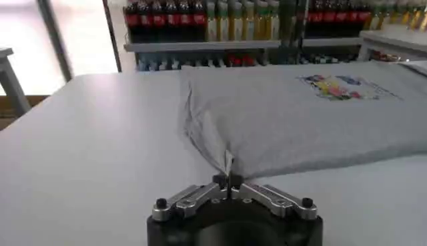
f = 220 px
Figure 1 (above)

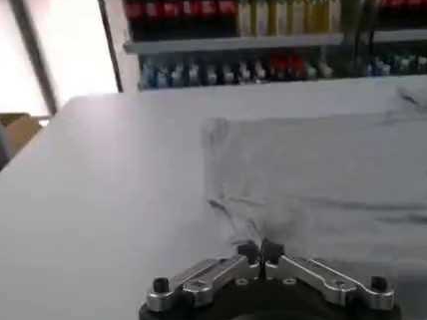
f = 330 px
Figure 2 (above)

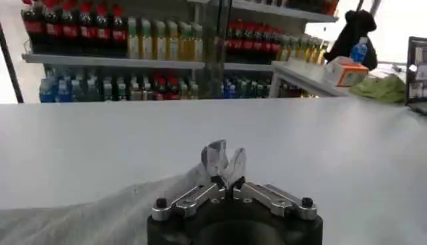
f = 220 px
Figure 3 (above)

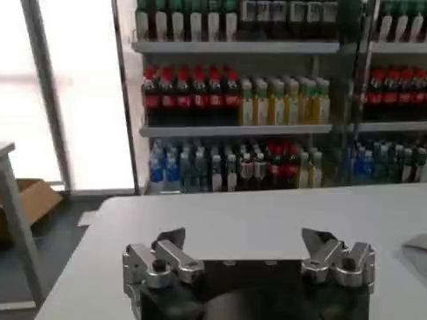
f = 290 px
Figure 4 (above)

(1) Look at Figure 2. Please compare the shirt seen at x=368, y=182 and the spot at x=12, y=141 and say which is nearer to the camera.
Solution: shirt seen at x=368, y=182
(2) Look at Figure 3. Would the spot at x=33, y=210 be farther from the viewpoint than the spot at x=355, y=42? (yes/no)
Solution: No.
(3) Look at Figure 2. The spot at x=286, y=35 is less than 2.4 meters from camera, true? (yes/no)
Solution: Yes.
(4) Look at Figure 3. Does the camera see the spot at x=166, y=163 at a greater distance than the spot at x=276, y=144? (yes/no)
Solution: No.
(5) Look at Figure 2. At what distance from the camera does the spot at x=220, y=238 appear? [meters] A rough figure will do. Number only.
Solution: 0.3
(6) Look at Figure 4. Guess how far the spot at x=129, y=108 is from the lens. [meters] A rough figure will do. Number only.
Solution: 1.2
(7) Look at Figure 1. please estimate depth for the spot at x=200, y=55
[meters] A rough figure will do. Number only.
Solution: 1.3
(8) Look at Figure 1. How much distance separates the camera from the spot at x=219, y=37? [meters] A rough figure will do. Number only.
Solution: 1.3
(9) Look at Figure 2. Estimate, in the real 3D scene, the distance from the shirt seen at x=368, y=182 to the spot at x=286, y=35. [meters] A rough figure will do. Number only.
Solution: 1.1
